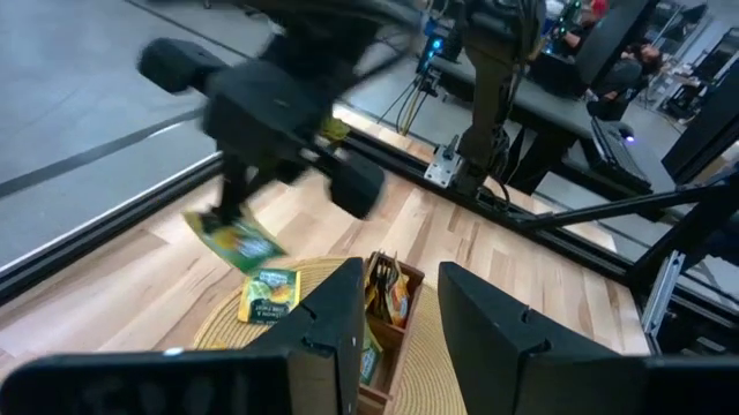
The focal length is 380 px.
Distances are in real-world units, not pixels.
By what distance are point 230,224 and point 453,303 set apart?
0.815 feet

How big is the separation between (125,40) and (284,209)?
9.983ft

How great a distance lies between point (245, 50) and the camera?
3.293 m

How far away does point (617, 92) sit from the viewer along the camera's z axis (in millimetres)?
3110

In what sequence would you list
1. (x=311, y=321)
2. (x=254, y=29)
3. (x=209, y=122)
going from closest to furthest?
1. (x=311, y=321)
2. (x=209, y=122)
3. (x=254, y=29)

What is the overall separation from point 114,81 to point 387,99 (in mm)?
2086

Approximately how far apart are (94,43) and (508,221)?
10.224 feet

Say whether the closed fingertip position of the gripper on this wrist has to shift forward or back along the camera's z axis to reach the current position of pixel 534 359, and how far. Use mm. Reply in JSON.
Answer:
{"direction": "back", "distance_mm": 52}

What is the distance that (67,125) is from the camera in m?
1.865

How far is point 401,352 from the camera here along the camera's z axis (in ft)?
1.242

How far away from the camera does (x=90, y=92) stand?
2.137 m

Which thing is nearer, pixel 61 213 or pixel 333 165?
pixel 333 165

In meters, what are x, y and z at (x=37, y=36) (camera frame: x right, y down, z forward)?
(-2.177, -1.137, 2.410)

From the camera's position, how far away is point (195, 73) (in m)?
0.249

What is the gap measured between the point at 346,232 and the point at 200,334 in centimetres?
25.5

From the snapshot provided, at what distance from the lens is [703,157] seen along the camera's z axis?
3167mm

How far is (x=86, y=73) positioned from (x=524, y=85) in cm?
256.4

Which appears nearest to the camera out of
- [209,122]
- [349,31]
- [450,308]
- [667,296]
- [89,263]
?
[450,308]

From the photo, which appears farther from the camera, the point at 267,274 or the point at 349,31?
the point at 267,274

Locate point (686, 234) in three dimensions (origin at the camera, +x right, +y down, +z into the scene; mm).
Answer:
(526, 40, 620)

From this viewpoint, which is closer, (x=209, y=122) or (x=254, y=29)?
(x=209, y=122)

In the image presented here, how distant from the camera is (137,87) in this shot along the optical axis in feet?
7.652

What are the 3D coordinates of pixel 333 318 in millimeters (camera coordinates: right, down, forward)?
(-7, 20, 70)

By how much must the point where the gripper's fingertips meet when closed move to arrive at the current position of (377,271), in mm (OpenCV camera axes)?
(-5, 50, 318)

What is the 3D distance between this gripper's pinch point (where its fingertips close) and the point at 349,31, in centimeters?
18.0

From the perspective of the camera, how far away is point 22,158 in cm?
161.4

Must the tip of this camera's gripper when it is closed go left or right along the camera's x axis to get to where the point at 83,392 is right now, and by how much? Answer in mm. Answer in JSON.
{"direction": "left", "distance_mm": 38}
